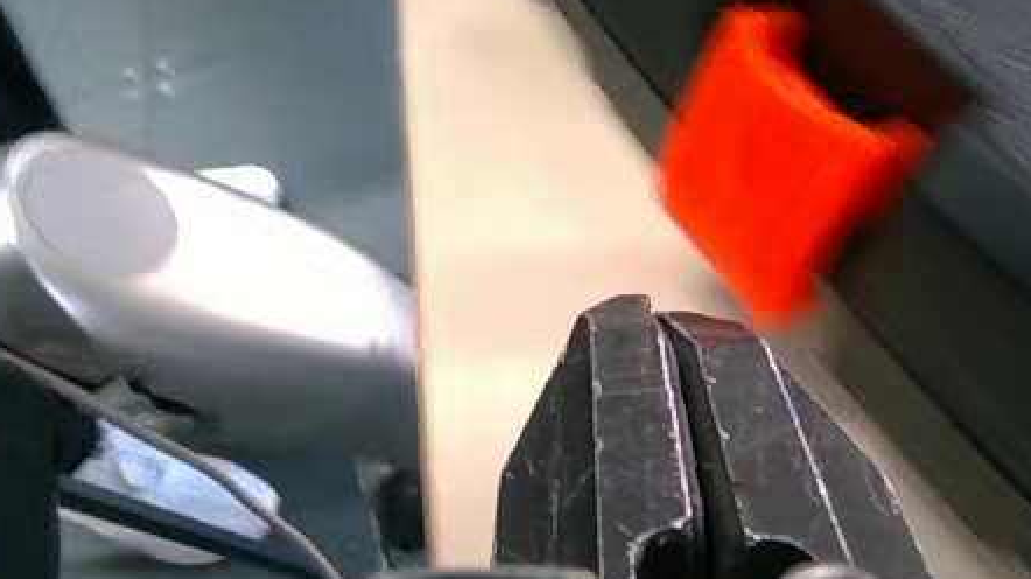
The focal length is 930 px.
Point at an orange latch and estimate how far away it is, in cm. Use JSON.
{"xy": [773, 171], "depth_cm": 11.6}
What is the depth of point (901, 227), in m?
0.11
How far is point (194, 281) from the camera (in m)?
0.36
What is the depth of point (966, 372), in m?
0.11
